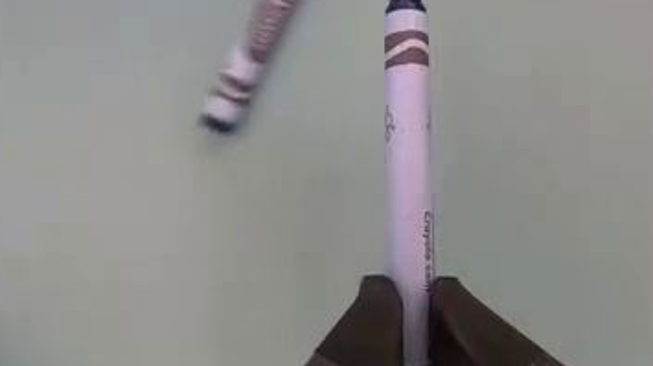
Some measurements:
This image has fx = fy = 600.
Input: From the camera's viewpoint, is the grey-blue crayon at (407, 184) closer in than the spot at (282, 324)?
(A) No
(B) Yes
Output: B
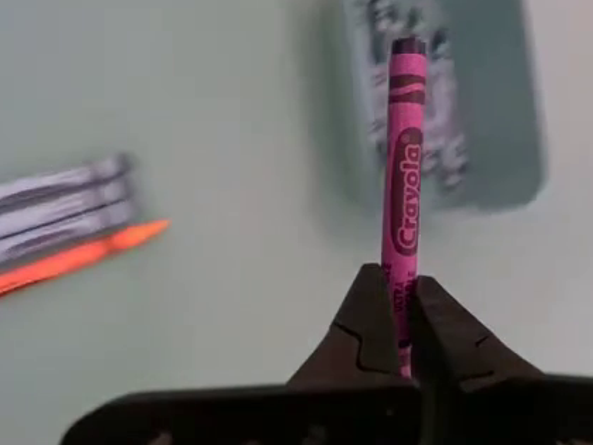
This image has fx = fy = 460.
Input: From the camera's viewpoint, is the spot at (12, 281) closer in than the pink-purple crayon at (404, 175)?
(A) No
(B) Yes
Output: A
